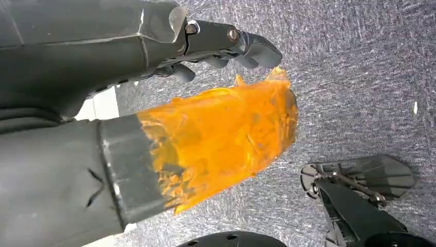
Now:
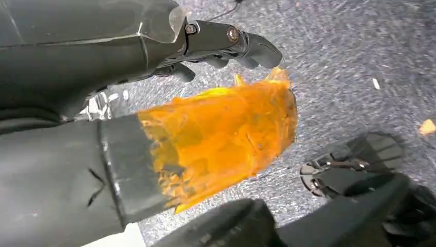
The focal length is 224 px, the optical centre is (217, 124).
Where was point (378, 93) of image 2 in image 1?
[412, 118]
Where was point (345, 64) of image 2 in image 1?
[389, 76]
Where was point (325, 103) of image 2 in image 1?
[351, 111]
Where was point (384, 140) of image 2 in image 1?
[399, 167]
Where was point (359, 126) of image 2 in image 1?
[378, 145]
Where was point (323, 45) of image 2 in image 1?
[372, 47]
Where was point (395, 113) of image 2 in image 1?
[422, 144]
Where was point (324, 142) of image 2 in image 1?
[336, 149]
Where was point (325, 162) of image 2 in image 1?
[330, 170]
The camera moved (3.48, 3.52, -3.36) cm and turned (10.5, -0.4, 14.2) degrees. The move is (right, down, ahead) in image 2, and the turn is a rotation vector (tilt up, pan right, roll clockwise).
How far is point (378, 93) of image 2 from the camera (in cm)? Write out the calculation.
Same point in image 1: (412, 118)
Lens distortion: small
With the camera's turn undone = (412, 118) rotated by (-10.5, 0.4, -14.2) degrees = (411, 111)
Shift in x = 411 - 378 = 33 px
Pixels from centre = 411 - 217 = 194 px
Depth = (focal length * move right - pixels from centre * move ahead) / shift = (224 * 3.48 - 194 * (-3.36)) / 33 = (779.52 - (-651.84)) / 33 = 1431.36 / 33 = 43.4 cm
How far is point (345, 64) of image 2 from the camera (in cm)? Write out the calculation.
Same point in image 1: (389, 76)
Lens distortion: small
With the camera's turn undone = (389, 76) rotated by (-10.5, 0.4, -14.2) degrees = (373, 78)
Shift in x = 373 - 345 = 28 px
Pixels from centre = 373 - 217 = 156 px
Depth = (focal length * move right - pixels from centre * move ahead) / shift = (224 * 3.48 - 156 * (-3.36)) / 28 = (779.52 - (-524.16)) / 28 = 1303.68 / 28 = 46.6 cm
